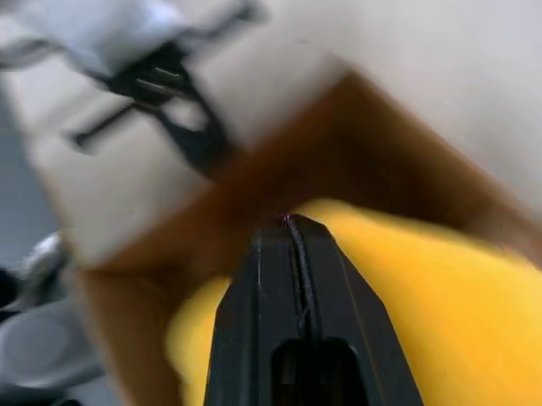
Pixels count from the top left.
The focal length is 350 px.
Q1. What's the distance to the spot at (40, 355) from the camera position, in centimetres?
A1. About 33.4 centimetres.

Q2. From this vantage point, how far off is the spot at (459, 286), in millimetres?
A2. I'd estimate 88 millimetres.

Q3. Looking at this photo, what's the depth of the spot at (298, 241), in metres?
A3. Roughly 0.075 metres from the viewpoint.

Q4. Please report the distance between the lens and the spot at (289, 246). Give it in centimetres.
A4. Estimated at 7.5 centimetres.

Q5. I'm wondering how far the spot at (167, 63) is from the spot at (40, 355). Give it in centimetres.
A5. Roughly 32.4 centimetres in a straight line.

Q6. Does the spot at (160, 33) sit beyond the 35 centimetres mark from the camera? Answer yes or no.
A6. No.

